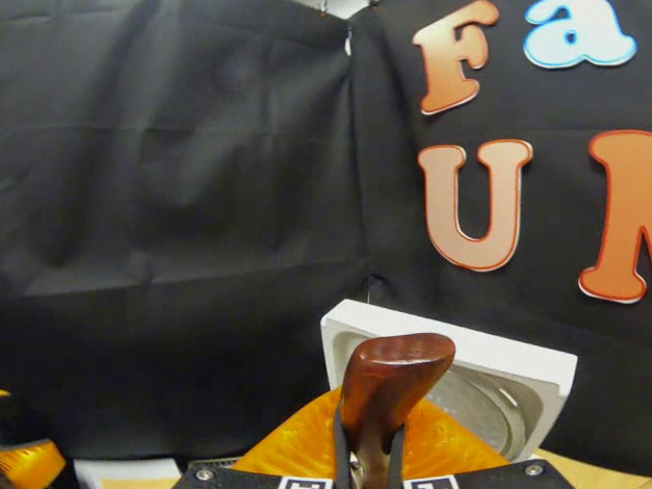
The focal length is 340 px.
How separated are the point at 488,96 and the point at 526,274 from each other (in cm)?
39.0

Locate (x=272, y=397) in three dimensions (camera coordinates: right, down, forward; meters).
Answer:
(-0.204, 0.617, 1.058)

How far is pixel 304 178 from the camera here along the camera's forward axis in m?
0.868

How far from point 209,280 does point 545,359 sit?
2.788 ft

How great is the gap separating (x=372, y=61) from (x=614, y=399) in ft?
3.517

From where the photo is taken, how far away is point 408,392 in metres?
0.085

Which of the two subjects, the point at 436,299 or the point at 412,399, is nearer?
the point at 412,399

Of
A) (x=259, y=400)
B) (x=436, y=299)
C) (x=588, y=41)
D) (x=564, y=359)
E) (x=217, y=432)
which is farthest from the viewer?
(x=259, y=400)

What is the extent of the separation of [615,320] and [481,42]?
25.66 inches

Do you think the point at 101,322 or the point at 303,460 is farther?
the point at 101,322

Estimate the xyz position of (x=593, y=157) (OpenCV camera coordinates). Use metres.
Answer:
(0.406, -0.152, 0.369)

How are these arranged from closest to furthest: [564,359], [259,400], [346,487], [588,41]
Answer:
[346,487]
[564,359]
[588,41]
[259,400]

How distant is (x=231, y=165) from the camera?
851 millimetres

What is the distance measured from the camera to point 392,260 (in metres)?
0.791

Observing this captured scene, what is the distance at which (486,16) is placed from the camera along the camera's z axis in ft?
1.546

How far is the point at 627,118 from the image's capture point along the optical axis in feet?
1.001

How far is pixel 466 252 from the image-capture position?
0.603 metres

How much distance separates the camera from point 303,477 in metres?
0.074

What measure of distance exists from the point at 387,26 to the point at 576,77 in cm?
58.4

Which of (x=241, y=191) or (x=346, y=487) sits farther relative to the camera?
(x=241, y=191)

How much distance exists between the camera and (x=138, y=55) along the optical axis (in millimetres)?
667

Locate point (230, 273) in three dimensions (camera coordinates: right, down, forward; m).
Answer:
(-0.270, 0.091, 0.901)

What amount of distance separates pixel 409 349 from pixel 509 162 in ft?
1.774
